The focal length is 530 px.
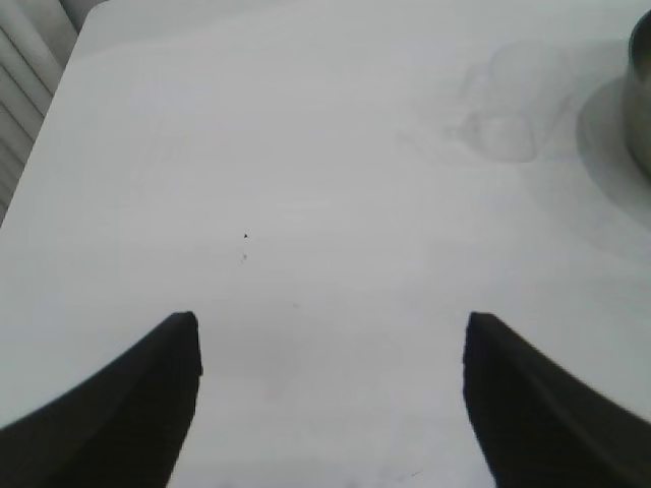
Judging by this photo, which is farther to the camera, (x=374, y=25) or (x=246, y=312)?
(x=374, y=25)

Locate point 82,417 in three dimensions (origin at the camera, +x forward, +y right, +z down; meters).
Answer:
(0.077, -0.036, 0.027)

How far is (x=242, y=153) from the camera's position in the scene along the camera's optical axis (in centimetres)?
46.2

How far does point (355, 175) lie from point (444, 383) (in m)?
0.185

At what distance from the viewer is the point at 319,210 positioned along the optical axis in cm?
42.2

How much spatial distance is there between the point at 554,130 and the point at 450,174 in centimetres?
10.8

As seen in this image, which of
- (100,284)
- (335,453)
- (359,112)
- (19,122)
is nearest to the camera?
(335,453)

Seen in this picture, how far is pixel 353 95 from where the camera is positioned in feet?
1.638

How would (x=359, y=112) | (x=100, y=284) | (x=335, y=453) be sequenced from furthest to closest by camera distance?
1. (x=359, y=112)
2. (x=100, y=284)
3. (x=335, y=453)

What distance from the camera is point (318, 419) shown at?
33.1 centimetres

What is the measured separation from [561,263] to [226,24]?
0.418 m

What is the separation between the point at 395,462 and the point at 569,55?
42.2 centimetres

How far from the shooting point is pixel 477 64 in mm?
518

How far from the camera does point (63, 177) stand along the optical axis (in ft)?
1.500

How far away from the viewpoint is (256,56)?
0.537 metres

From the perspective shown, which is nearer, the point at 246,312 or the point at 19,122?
the point at 246,312

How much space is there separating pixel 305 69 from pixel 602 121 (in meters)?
0.278

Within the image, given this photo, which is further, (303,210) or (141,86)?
(141,86)

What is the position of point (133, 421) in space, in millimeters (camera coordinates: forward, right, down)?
(88, -33, 32)

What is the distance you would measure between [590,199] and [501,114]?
11.2cm

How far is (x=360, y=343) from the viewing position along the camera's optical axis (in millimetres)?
358

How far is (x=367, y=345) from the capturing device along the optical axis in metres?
0.358

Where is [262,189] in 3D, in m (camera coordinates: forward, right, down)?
(0.437, -0.058, -0.034)
